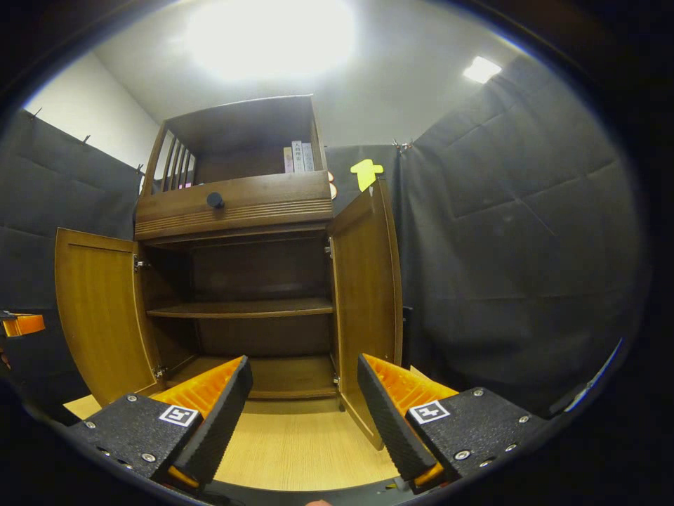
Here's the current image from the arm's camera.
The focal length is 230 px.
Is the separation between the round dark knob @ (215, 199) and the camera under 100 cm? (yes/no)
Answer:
yes
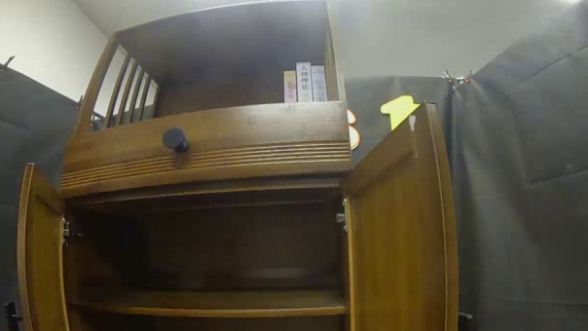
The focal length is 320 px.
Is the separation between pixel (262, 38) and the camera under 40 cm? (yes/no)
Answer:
no
